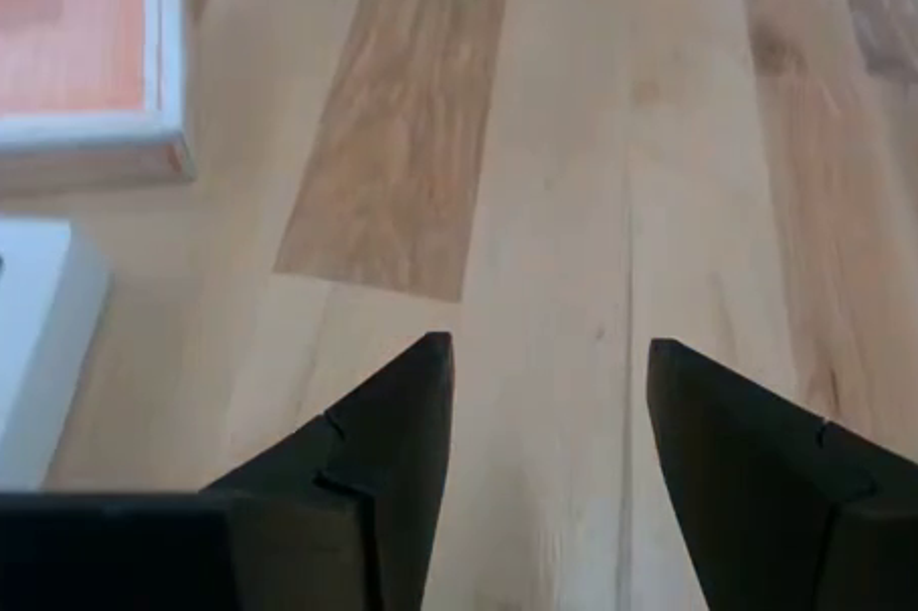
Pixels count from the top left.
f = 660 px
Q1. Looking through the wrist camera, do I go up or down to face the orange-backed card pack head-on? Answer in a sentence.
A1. For the fingers to point right at the orange-backed card pack, the wrist-cam view says move up.

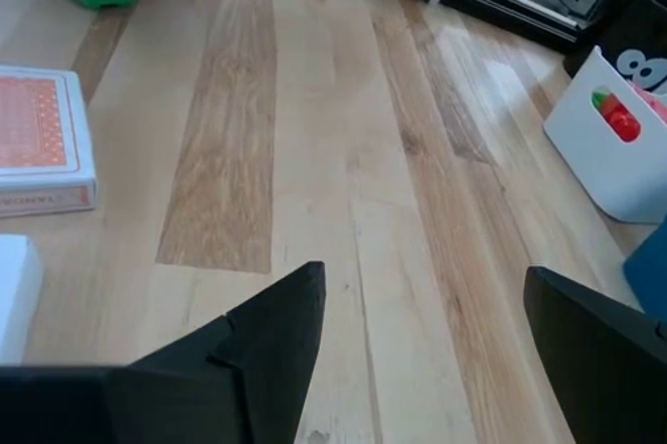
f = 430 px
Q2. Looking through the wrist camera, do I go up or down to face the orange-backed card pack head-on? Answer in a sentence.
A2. For the fingers to point right at the orange-backed card pack, the wrist-cam view says move up.

